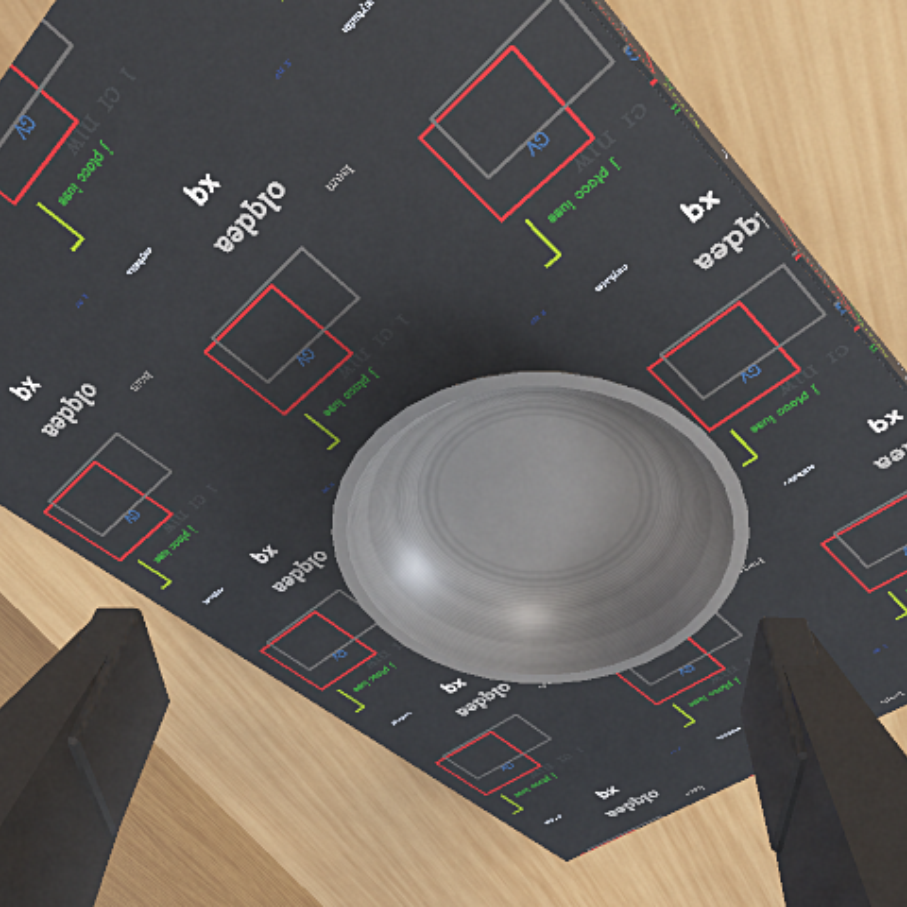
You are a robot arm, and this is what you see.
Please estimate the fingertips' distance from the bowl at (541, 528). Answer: 4 inches.
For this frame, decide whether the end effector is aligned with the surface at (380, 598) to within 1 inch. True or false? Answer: False.
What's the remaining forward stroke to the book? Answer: 3 inches.
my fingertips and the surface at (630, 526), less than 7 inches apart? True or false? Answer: True.
